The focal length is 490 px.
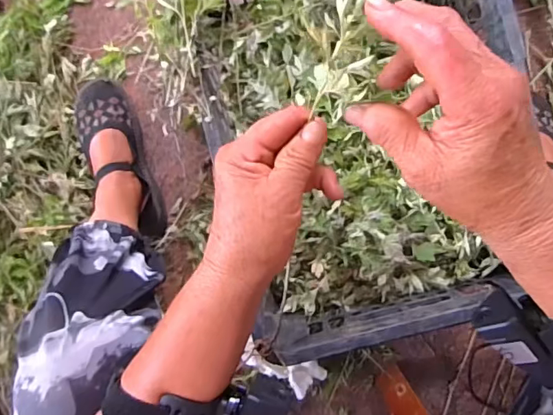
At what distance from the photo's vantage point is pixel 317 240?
24.27 inches

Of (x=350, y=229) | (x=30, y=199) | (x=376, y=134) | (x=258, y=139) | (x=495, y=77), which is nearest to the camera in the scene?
(x=495, y=77)

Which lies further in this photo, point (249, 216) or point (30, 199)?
point (30, 199)

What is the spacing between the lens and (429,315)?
506 mm

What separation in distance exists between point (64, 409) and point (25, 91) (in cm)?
56.7

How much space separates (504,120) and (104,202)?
532mm

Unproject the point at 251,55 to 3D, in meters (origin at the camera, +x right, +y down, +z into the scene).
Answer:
(-0.033, -0.206, 0.665)

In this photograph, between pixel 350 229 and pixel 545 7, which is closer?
pixel 350 229

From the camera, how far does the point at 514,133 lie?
0.766 feet

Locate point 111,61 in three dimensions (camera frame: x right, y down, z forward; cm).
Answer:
(-25.7, -22.9, 78.0)

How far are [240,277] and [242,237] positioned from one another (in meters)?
0.03

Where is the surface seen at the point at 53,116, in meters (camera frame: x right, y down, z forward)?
(-0.339, -0.139, 0.765)

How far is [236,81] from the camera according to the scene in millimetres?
657

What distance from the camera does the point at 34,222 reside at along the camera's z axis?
685 millimetres

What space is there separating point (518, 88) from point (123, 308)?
1.168 ft

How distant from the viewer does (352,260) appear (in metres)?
0.60

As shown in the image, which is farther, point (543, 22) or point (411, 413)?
point (543, 22)

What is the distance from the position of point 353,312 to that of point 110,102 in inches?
17.41

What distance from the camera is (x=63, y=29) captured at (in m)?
0.78

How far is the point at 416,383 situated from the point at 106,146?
0.60 m

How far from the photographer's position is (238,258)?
293 mm

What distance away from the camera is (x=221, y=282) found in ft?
0.97

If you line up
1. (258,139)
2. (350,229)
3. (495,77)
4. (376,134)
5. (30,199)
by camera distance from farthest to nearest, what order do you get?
(30,199) > (350,229) > (258,139) > (376,134) > (495,77)
